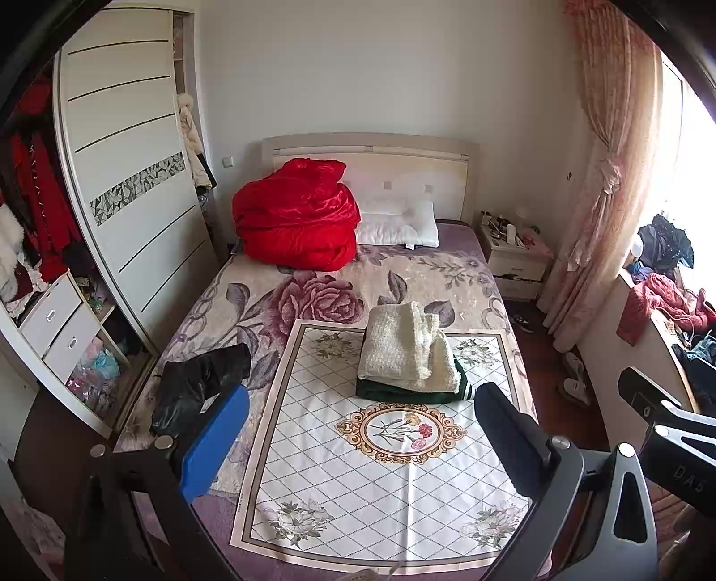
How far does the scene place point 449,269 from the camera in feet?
4.338

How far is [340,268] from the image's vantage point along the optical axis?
52.47 inches

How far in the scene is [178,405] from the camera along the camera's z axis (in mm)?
653

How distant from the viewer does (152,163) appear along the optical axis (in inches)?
44.96

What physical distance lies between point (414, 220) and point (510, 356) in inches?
37.42

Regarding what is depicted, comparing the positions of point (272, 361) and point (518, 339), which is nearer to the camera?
point (272, 361)

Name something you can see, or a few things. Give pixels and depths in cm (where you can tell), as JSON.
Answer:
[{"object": "white patterned cloth", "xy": [381, 469], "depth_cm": 63.2}, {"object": "open wardrobe", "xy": [130, 179]}, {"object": "folded cream sweater", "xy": [407, 347], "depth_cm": 76.4}, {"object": "black garment", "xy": [197, 380], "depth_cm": 75.9}, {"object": "bed", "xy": [251, 291], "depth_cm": 120.3}, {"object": "folded dark green garment", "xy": [401, 393], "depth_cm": 78.7}]

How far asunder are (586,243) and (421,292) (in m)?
0.963

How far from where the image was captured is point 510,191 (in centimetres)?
159.7

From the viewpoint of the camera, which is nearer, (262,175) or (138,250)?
(138,250)

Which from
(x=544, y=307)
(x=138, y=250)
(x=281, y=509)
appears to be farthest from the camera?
(x=544, y=307)

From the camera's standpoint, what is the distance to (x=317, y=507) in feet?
1.791

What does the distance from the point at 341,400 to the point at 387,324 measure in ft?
0.893

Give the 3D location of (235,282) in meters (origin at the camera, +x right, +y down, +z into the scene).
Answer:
(-0.624, -0.108, 1.259)

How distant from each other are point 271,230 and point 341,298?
1.620 feet

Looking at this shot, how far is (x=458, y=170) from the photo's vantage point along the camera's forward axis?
4.935 ft

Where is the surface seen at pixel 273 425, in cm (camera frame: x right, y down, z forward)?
(-26.2, 36.0, 73.0)

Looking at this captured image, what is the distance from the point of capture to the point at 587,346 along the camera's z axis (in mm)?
1254
